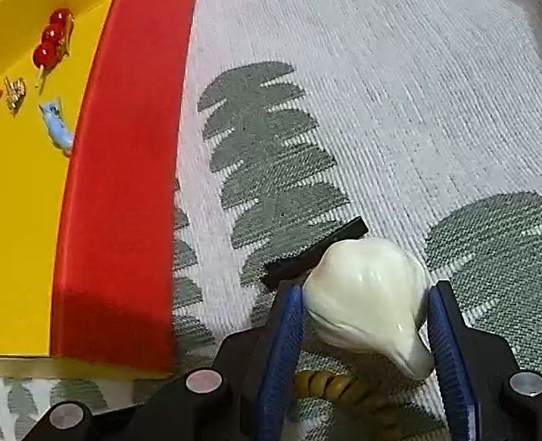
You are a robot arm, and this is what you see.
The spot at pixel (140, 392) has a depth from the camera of 0.18 m.
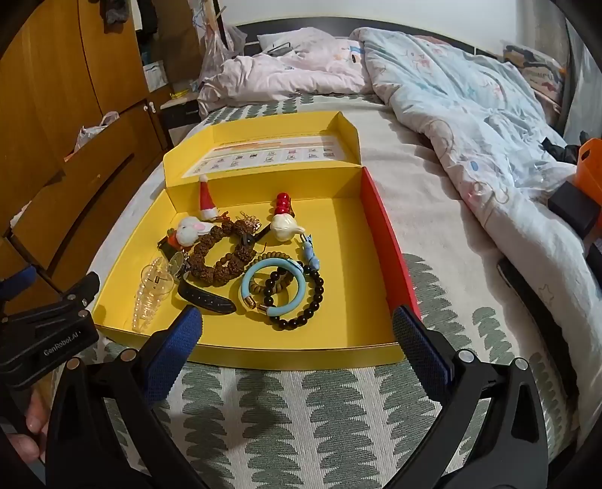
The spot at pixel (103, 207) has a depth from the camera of 0.81 m.
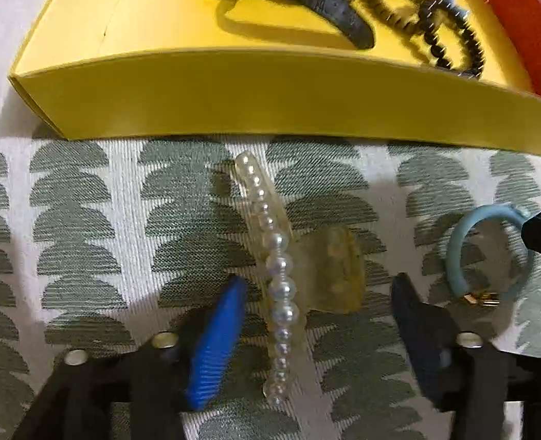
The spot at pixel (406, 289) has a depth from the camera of 0.10 m.
